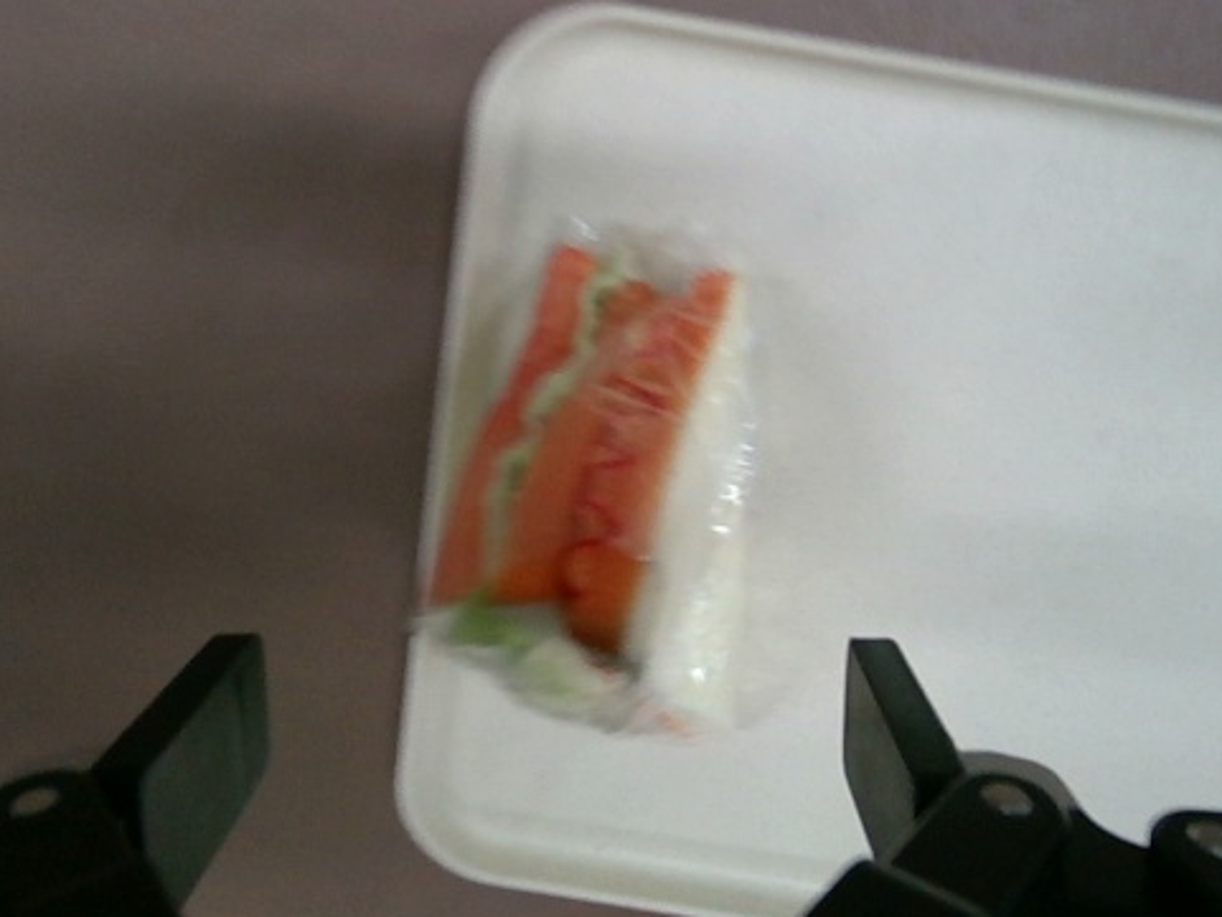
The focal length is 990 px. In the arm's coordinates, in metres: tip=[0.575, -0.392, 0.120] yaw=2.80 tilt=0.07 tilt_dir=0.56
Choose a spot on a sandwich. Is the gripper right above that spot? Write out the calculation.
Sandwich: at (603, 473)
Spot straight below the gripper: (600, 477)
Gap right in the picture ≈ 0.001 m
Gap up in the picture ≈ 0.000 m
Picture right, in the arm's axes = (cos(yaw), sin(yaw)) = (cos(2.80), sin(2.80)) = (-0.942, 0.335)
Picture up, in the arm's axes = (-sin(yaw), cos(yaw)) = (-0.335, -0.942)
Move = gap right × picture right + gap up × picture up = 0.001 × (-0.942, 0.335) + 0.000 × (-0.335, -0.942) = (-0.001, 0.000) m
Target = tip + move = (0.575, -0.392) + (-0.001, 0.000) = (0.574, -0.392) m
Distance to move = √((-0.001)² + 0.000²) = 0.001 m
Lined up (within 0.02 m)? 0.001 < 0.02, so yes
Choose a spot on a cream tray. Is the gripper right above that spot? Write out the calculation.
Cream tray: at (1091, 428)
Spot straight below the gripper: (600, 477)
Gap right in the picture ≈ 0.135 m
Gap up in the picture ≈ -0.002 m
Picture right, in the arm's axes = (cos(yaw), sin(yaw)) = (cos(2.80), sin(2.80)) = (-0.942, 0.335)
Picture up, in the arm's axes = (-sin(yaw), cos(yaw)) = (-0.335, -0.942)
Move = gap right × picture right + gap up × picture up = 0.135 × (-0.942, 0.335) + (-0.002) × (-0.335, -0.942) = (-0.127, 0.047) m
Target = tip + move = (0.575, -0.392) + (-0.127, 0.047) = (0.448, -0.345) m
Distance to move = √((-0.127)² + 0.047²) = 0.135 m
Lined up (within 0.02 m)? 0.135 ≥ 0.02, so no
